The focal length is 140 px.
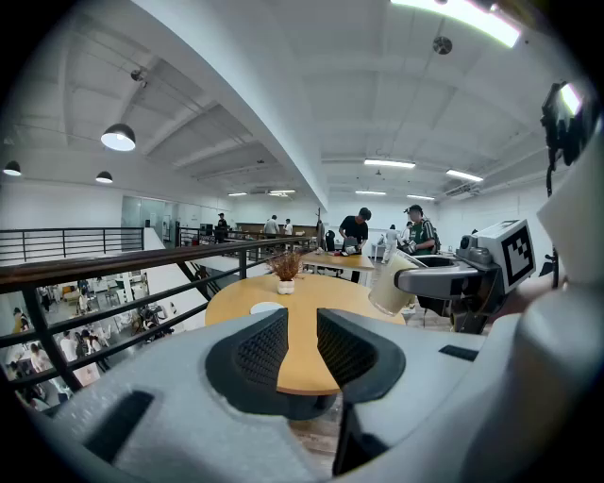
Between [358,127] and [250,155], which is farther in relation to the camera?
[250,155]

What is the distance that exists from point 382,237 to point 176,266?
7.27 metres

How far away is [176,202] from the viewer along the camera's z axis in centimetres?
440.7

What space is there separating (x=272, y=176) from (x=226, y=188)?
246.6 centimetres

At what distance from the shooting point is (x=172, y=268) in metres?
2.69

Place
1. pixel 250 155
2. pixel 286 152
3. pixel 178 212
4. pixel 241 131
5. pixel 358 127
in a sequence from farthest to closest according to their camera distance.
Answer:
pixel 178 212 > pixel 250 155 > pixel 241 131 > pixel 358 127 > pixel 286 152

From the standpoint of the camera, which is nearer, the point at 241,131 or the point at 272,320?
the point at 272,320

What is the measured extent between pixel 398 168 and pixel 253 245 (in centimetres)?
504.8

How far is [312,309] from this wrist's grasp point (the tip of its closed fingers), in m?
0.61

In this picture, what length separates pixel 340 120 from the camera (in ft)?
7.95

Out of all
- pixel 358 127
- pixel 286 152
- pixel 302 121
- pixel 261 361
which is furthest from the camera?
pixel 358 127

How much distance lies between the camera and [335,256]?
2.29 m

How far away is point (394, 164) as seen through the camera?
9.254 ft

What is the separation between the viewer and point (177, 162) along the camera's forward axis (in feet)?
12.57

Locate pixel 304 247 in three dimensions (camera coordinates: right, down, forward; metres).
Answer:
(0.049, 0.190, 3.675)

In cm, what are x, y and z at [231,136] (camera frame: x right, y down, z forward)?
(-185.7, -273.8, 303.2)

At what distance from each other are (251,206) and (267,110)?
18.129ft

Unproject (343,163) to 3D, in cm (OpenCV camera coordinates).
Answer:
(130.7, -242.1, 408.7)

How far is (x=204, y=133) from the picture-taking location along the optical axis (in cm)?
275.8

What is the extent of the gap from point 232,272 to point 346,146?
3.98 metres

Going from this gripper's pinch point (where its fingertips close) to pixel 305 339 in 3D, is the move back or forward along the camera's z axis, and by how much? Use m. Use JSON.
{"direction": "forward", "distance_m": 0.329}

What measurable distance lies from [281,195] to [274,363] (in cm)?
640.1

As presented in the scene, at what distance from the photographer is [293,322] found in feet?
1.76

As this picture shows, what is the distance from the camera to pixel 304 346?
1.311 ft

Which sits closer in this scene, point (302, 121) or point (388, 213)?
point (302, 121)

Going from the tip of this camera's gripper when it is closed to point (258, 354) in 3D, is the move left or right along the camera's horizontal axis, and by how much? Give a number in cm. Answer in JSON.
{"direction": "left", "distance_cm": 3.4}

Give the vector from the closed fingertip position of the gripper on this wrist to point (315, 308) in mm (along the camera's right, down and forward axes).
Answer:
(57, 283, 556)
